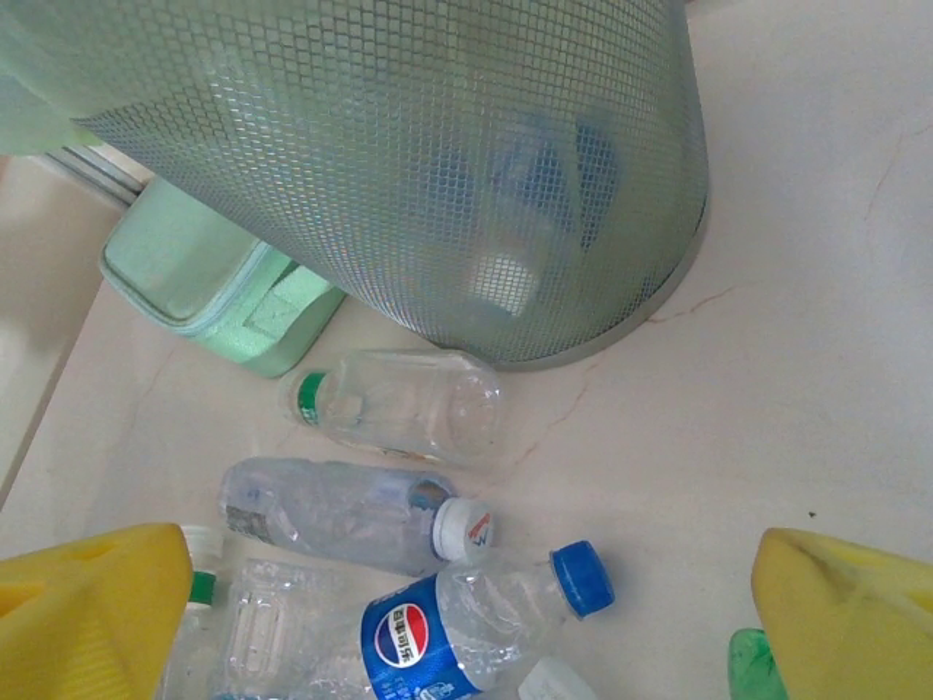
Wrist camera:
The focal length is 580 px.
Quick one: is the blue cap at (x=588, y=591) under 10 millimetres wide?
No.
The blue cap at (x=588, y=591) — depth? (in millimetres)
About 249 millimetres.
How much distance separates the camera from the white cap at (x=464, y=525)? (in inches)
About 11.0 inches.
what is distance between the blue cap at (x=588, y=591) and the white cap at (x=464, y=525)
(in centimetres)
About 6.5 centimetres.
